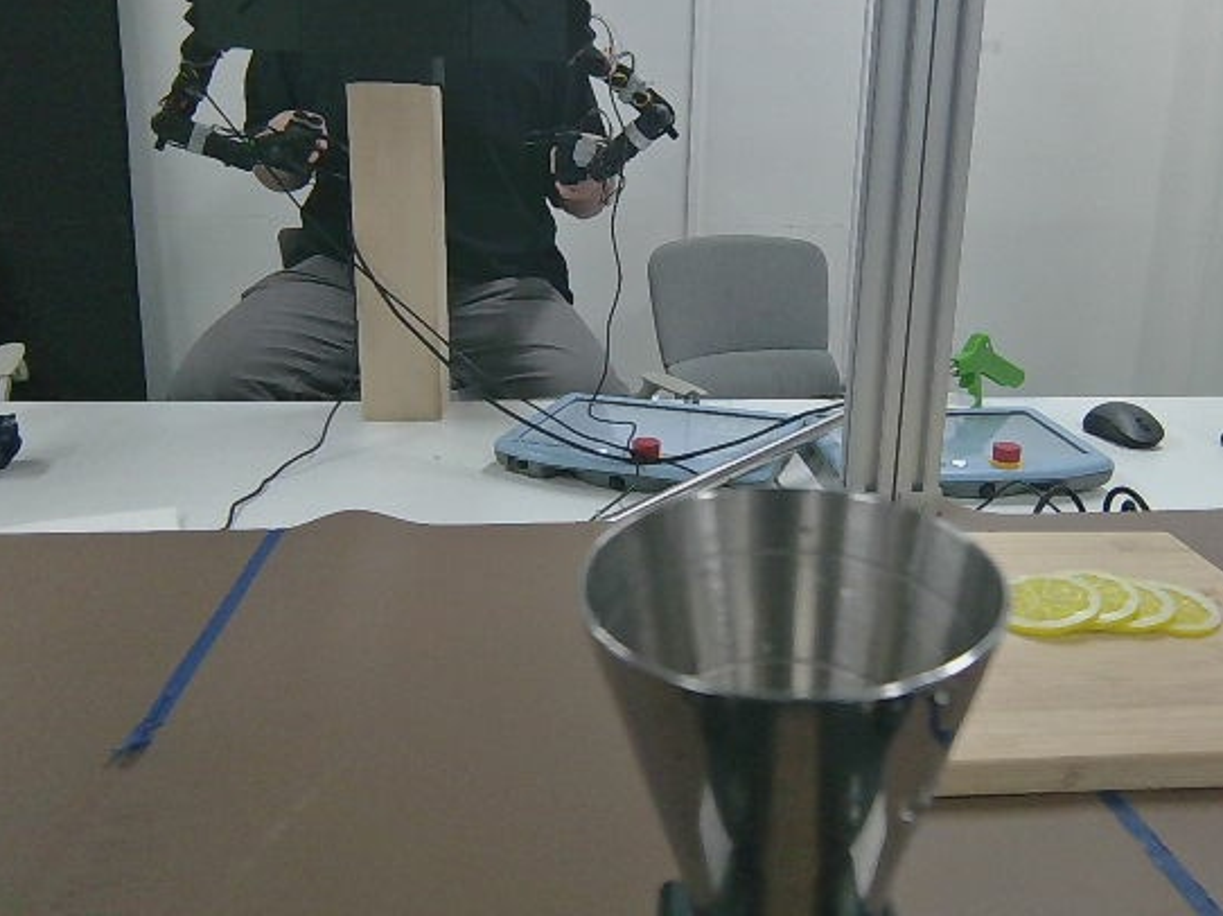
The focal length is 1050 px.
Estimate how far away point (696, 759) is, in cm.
17.2
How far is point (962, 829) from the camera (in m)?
0.407
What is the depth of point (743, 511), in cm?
21.8
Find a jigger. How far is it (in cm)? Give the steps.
Location: (752, 711)
Edge pixels: (617, 702), (969, 702)
Apparent size = 969 - 617 = 352 px
True size ≈ 6.0 cm
Distance = focal length * true size / apparent size = 1050 * 6.0 / 352 = 17.9 cm
